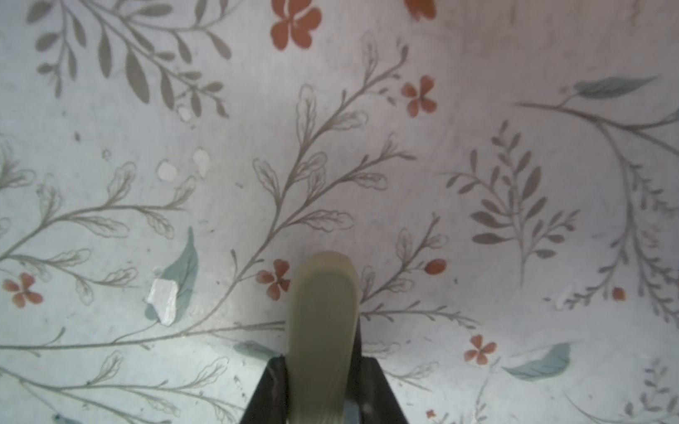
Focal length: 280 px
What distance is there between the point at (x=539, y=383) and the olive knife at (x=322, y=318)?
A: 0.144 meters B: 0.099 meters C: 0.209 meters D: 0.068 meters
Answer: B
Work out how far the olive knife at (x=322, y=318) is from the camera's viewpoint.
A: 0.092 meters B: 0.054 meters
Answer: A
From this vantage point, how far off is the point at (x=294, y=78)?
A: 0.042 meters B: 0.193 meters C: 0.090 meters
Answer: C
